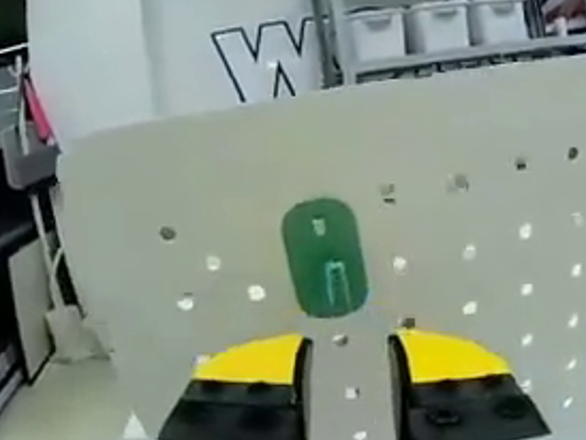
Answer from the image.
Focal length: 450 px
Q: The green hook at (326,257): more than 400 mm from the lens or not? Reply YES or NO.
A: NO
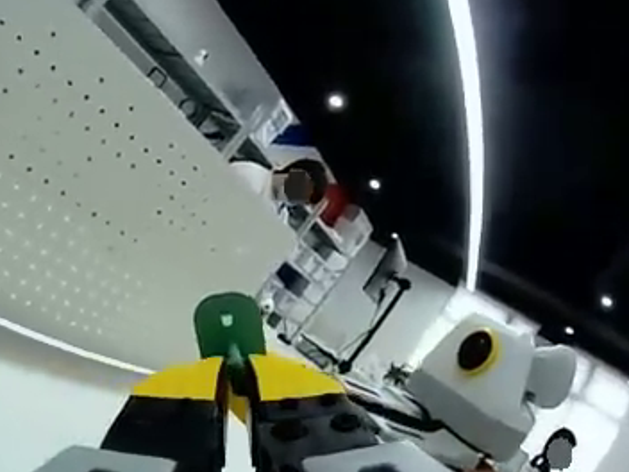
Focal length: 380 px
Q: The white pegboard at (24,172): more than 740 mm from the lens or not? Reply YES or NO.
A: NO
